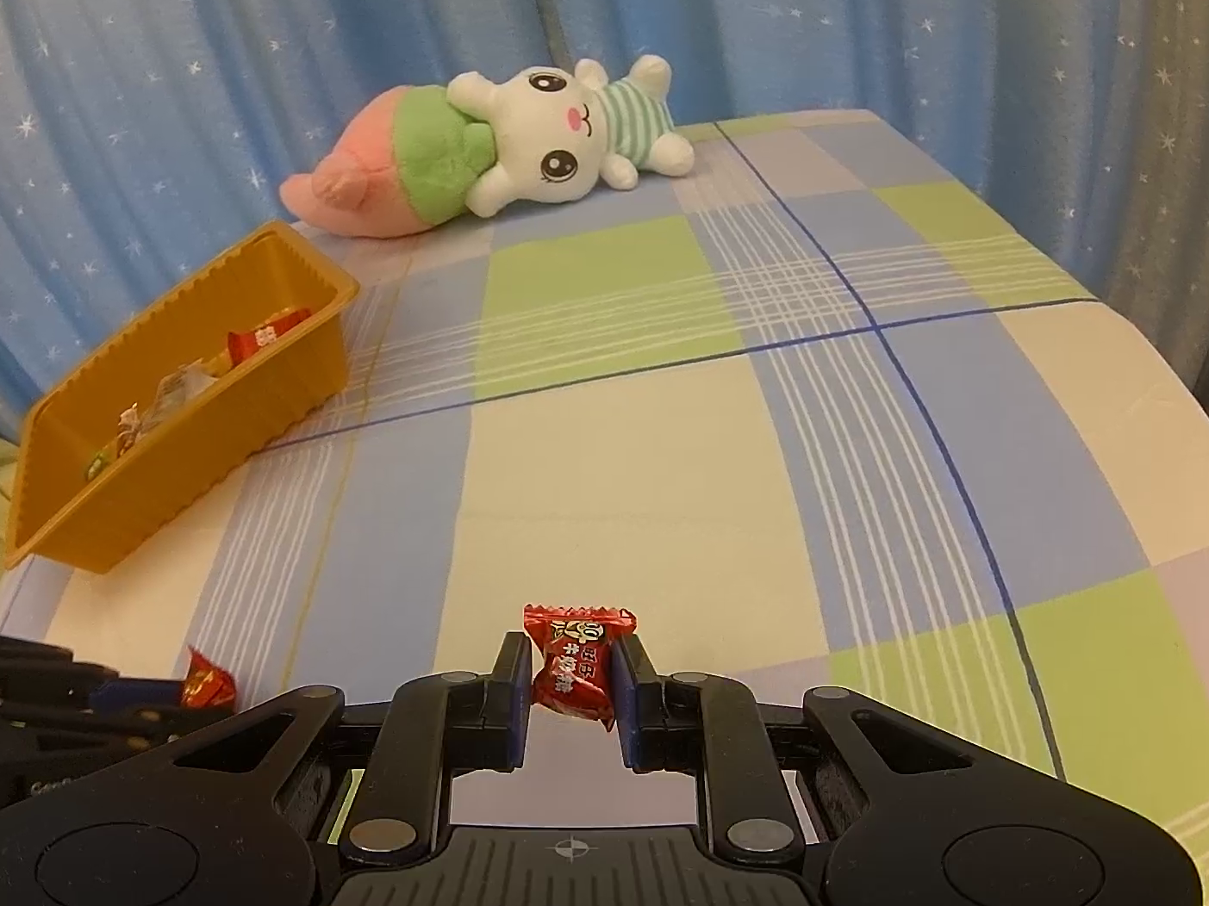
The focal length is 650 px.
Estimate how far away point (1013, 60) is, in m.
0.523
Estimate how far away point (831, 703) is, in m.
0.085
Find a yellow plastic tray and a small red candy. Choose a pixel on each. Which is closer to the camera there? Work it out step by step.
Yellow plastic tray: at (66, 518), depth ~ 27.3 cm
Small red candy: at (574, 639), depth ~ 14.7 cm
Compare the depths: 14.7 < 27.3
Closer to the camera: small red candy
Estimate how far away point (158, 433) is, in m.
0.292
